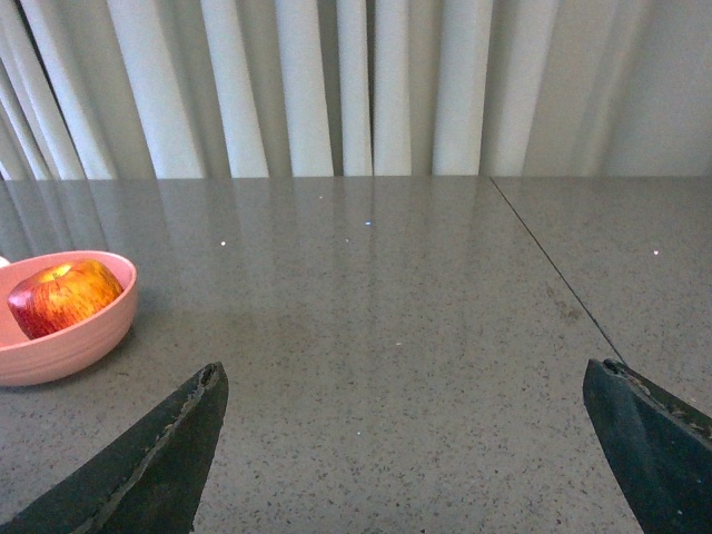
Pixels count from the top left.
The side-to-side move that centers the gripper on the bowl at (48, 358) is 8 in left.
Horizontally, the apple is offset from the gripper to the left.
In camera coordinates, the bowl has a depth of 11 in.
Counting only the direction the gripper points, the apple is ahead of the jaw tips by 7 in.
